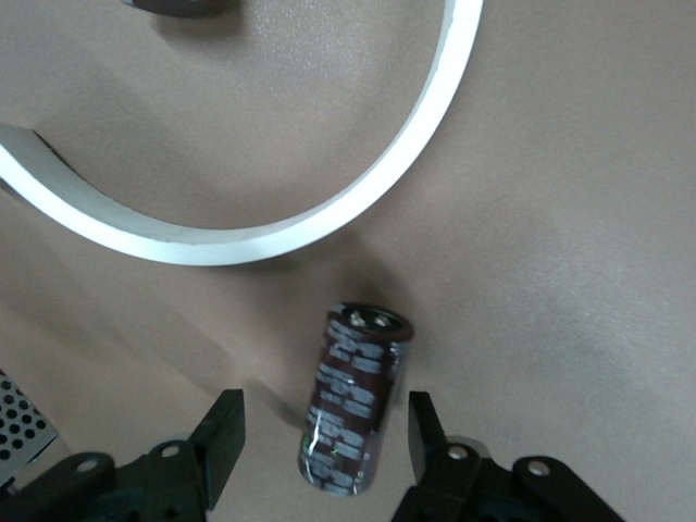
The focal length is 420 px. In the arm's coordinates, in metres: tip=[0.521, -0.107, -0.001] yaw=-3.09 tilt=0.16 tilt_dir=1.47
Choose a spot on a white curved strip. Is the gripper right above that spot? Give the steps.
White curved strip: pixel (327, 212)
Going straight down, the gripper lands at: (325, 425)
Gap right in the image ≈ 0.005 m
Gap up in the image ≈ 0.084 m
Image right, in the arm's axes = (cos(yaw), sin(yaw)) = (cos(-3.09), sin(-3.09)) = (-0.999, -0.052)
Image up, in the arm's axes = (-sin(yaw), cos(yaw)) = (0.052, -0.999)
Move = gap right · image right + gap up · image up = 0.005 · (-0.999, -0.052) + 0.084 · (0.052, -0.999) = (-0.001, -0.084) m
Goal = tip + move = (0.521, -0.107) + (-0.001, -0.084) = (0.520, -0.191) m
Length of the move = √((-0.001)² + (-0.084)²) = 0.084 m
Lined up (within 0.02 m)? 0.084 ≥ 0.02, so no
